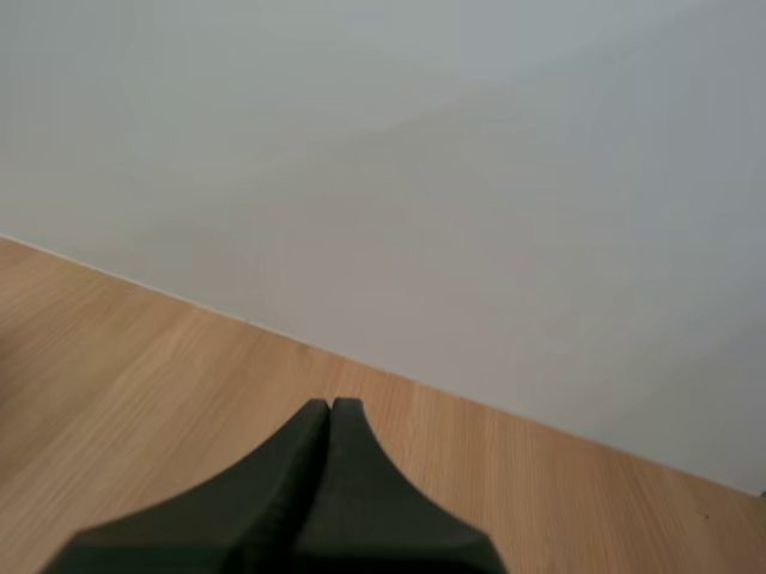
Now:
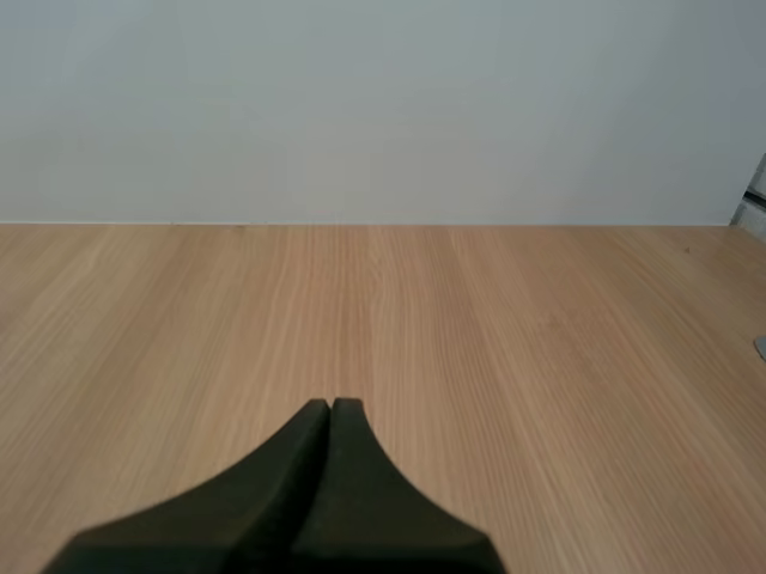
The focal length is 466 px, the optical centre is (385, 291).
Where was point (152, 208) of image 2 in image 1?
[235, 305]
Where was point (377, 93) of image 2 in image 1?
[462, 288]
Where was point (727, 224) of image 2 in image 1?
[757, 495]
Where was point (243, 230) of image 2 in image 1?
[305, 350]
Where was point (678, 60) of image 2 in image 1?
[749, 351]
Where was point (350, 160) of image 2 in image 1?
[419, 328]
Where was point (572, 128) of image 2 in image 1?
[630, 370]
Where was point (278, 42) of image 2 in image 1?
[391, 225]
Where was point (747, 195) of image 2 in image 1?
out of view
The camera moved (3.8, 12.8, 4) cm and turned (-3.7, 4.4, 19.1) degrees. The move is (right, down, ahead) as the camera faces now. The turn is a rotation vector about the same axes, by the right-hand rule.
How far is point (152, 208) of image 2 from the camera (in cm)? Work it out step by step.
Same point in image 1: (235, 305)
Lens distortion: small
Without the rotation = (235, 305) rotated by (3.7, -4.4, -19.1) degrees = (204, 331)
Shift in y = 331 - 208 = 123 px
Pixels from centre = 331 - 291 = 40 px
Depth = (focal length * move down - pixels from centre * move ahead) / shift = (466 * 12.8 - 40 * 4) / 123 = (5964.8 - 160) / 123 = 5804.8 / 123 = 47.2 cm
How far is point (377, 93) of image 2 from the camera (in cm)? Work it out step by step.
Same point in image 1: (462, 288)
Lens distortion: small
Without the rotation = (462, 288) rotated by (3.7, -4.4, -19.1) degrees = (416, 240)
Shift in y = 240 - 93 = 147 px
Pixels from centre = 240 - 291 = -51 px
Depth = (focal length * move down - pixels from centre * move ahead) / shift = (466 * 12.8 - (-51) * 4) / 147 = (5964.8 - (-204)) / 147 = 6168.8 / 147 = 42.0 cm
